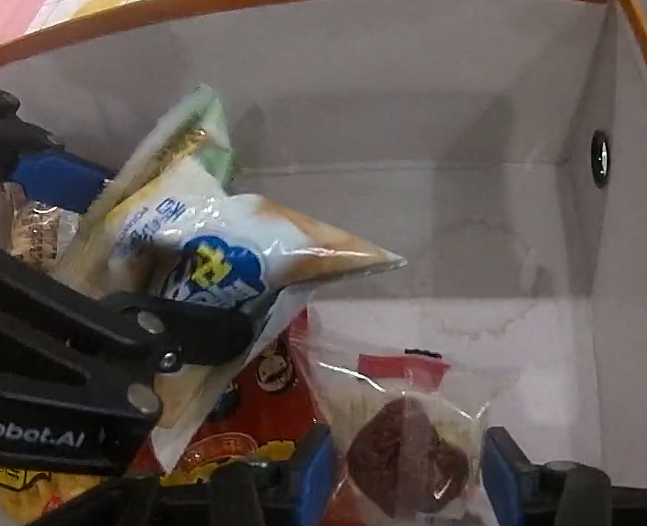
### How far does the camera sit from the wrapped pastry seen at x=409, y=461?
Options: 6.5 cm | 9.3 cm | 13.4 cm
13.4 cm

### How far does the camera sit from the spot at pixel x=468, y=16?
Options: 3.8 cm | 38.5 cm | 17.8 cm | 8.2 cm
17.8 cm

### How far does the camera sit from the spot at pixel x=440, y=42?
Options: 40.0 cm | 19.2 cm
19.2 cm

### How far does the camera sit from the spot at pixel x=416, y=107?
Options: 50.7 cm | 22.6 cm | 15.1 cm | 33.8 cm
22.6 cm

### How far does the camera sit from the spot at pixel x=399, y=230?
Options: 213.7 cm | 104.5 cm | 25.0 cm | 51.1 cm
25.0 cm

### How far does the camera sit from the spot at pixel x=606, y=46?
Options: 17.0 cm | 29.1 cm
17.0 cm

